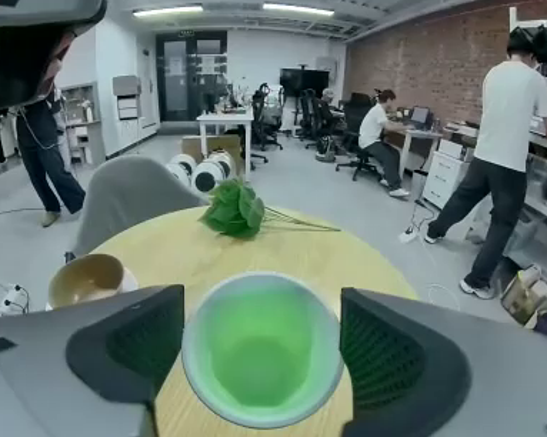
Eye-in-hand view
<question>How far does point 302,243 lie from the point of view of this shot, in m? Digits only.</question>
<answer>0.44</answer>
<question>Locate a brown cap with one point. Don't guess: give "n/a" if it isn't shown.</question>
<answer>n/a</answer>
